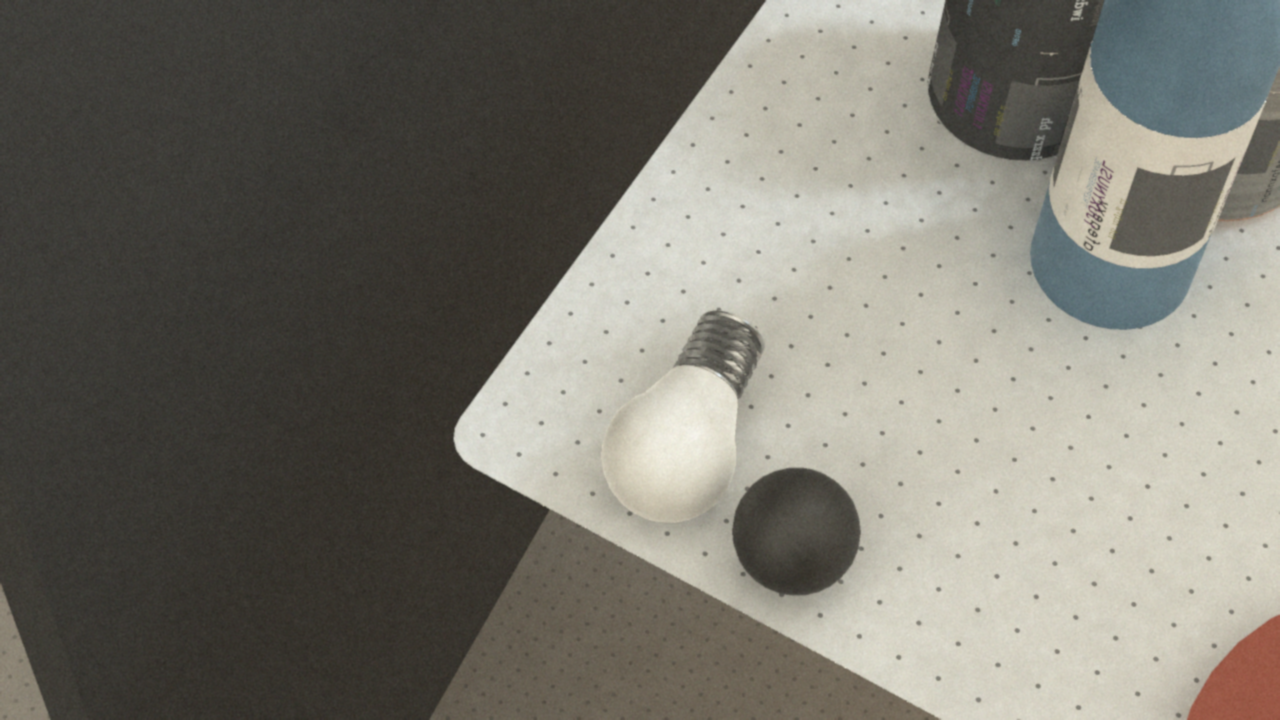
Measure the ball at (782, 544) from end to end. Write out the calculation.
True size ≈ 4.2 cm
Endpoints: (751, 576), (841, 486)
Size in pixels = √((841 − 751)² + (576 − 486)²) = 127 px
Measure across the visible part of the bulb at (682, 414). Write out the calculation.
True size ≈ 3.6 cm
Endpoints: (629, 401), (734, 427)
Size in pixels = √((734 − 629)² + (427 − 401)²) = 108 px
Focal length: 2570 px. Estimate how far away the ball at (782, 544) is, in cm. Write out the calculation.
Depth = focal length × true size / size in pixels = 2570 × 4.2 / 127 = 85.0 cm
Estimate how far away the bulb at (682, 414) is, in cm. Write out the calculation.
Depth = focal length × true size / size in pixels = 2570 × 3.6 / 108 = 85.7 cm
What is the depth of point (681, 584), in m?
1.549
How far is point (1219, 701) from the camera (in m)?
0.838
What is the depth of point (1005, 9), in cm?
89.7
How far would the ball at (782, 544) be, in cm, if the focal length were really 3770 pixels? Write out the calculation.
Depth = focal length × true size / size in pixels = 3770 × 4.2 / 127 = 124.7 cm
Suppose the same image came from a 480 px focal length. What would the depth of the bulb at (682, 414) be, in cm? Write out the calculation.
Depth = focal length × true size / size in pixels = 480 × 3.6 / 108 = 16.0 cm
